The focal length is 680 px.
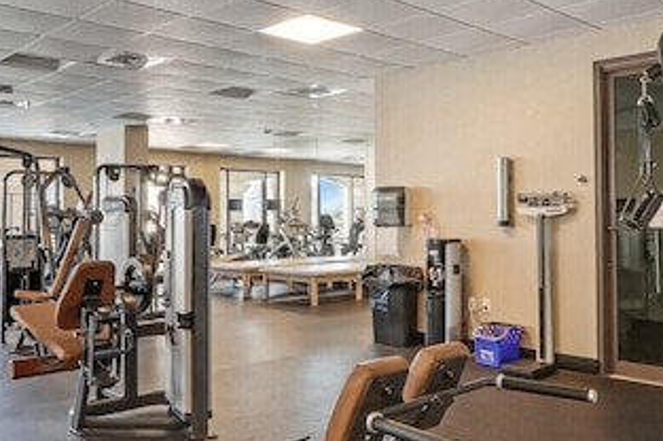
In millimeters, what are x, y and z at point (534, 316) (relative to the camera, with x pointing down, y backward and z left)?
(836, -6131, -1757)

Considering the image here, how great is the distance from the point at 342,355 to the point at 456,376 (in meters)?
4.49

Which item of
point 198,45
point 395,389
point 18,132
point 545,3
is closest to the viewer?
point 395,389

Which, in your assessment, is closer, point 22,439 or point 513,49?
point 22,439

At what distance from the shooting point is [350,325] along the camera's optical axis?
811 cm

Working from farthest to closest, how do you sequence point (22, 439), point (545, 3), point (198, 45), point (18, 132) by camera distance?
point (18, 132)
point (198, 45)
point (545, 3)
point (22, 439)

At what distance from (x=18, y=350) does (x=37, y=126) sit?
228 inches

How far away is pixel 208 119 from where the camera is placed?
1050 centimetres

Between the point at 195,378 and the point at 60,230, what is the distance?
386cm

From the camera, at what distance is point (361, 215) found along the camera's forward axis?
17.0m

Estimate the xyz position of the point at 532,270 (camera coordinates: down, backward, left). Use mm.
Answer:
(429, -6124, -1741)

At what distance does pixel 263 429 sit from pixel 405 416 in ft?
8.08

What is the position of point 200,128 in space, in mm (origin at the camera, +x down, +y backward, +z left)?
(-1576, -11460, 2262)

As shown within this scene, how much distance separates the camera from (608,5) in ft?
16.6

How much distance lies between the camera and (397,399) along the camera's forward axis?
193 cm

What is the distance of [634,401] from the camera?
4977mm

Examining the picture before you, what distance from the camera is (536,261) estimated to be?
6.04 meters

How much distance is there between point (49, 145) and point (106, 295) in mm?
10191

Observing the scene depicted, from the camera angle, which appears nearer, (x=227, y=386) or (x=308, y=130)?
(x=227, y=386)

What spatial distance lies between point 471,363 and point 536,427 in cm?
189

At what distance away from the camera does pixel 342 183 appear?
1946 cm

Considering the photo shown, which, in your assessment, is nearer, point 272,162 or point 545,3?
point 545,3

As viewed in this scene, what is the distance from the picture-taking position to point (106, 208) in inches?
251
